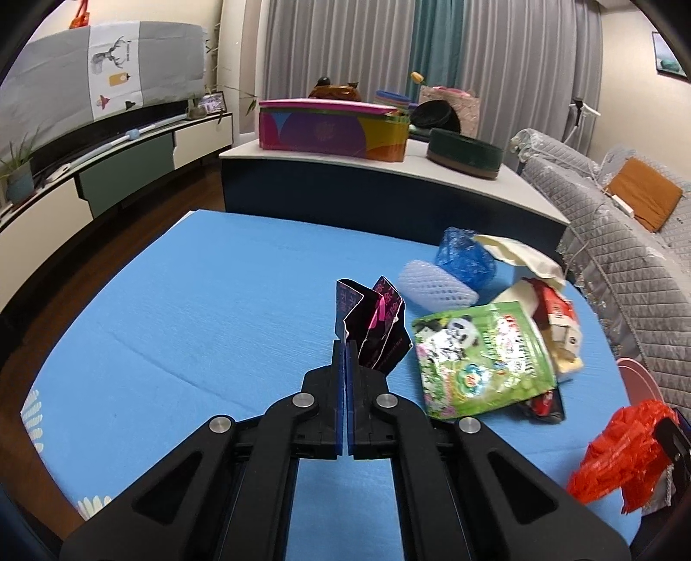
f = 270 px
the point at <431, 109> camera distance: 64cm
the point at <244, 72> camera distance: 134cm
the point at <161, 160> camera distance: 102cm
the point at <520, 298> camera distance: 23cm
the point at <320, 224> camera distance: 41cm
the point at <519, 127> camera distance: 156cm
